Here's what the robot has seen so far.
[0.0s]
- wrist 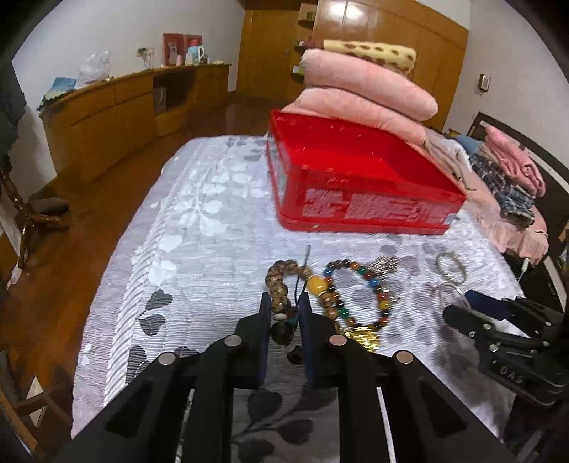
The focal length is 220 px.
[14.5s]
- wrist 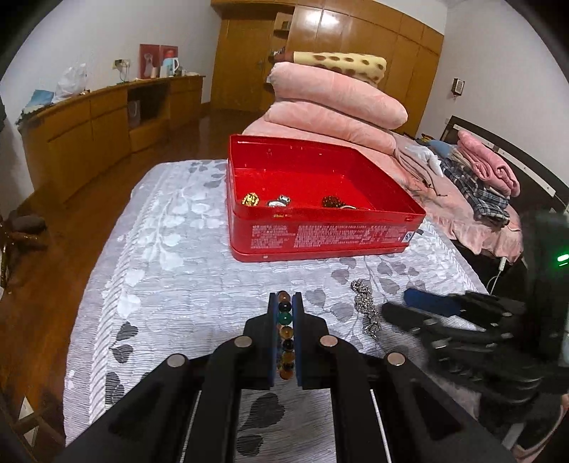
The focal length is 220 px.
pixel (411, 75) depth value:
214.6 cm.
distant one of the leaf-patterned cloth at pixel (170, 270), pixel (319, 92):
Pixel (319, 92).
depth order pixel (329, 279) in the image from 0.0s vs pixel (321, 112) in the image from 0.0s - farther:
Pixel (321, 112) in the image from 0.0s.
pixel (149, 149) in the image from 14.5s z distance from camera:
150.3 cm.
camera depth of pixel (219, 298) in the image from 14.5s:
18.5 cm.
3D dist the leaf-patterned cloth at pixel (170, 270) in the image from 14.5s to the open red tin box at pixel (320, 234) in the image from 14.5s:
15.4 cm.
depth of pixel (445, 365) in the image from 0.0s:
12.5 cm.
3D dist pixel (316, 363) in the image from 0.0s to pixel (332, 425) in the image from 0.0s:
7.7 cm.
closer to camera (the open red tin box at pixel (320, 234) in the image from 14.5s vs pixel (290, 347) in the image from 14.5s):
Pixel (290, 347) in the image from 14.5s.
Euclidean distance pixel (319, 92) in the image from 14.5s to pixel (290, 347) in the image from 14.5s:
95.5 cm.
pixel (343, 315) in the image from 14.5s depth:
19.4 cm.
